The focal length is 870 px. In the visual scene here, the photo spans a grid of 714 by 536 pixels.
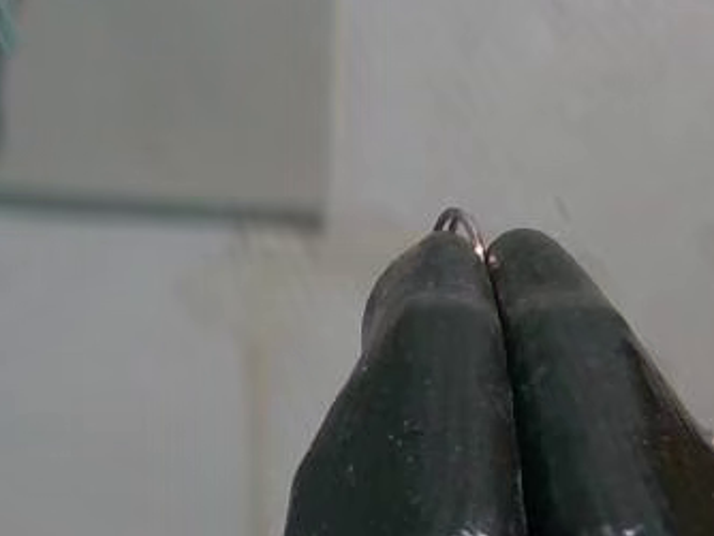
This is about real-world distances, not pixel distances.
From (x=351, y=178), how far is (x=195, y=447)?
0.497 ft

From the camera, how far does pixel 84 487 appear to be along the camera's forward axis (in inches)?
17.09

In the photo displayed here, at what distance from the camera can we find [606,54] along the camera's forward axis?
0.34 meters

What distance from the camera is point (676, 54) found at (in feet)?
1.12

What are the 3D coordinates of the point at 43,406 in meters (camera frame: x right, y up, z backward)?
(-0.145, -0.064, -0.418)

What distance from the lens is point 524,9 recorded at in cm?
33.8

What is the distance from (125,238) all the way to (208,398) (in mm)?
84

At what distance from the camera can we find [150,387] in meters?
0.41

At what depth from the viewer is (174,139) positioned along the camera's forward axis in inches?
14.27

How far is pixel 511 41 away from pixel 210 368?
195mm

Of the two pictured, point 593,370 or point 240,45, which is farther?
point 240,45

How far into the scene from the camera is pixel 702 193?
0.36m

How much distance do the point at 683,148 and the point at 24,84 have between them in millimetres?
268

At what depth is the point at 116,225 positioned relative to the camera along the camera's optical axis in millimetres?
380

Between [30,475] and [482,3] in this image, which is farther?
[30,475]

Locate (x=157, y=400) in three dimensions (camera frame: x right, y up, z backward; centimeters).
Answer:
(-9.2, -6.0, -41.2)

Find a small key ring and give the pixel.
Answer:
(458,221)

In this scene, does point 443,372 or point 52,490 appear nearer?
point 443,372
